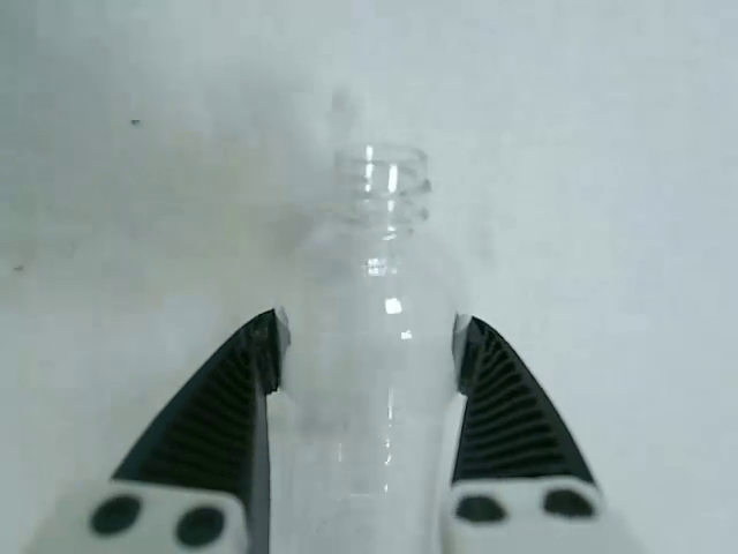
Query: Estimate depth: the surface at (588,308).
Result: roughly 0.172 m
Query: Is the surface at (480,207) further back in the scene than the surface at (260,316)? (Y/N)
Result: Y
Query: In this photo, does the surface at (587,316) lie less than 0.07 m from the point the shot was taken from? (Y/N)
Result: N
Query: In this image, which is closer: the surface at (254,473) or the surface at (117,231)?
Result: the surface at (254,473)
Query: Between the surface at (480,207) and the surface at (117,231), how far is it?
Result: roughly 0.106 m
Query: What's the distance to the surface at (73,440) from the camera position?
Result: roughly 0.168 m
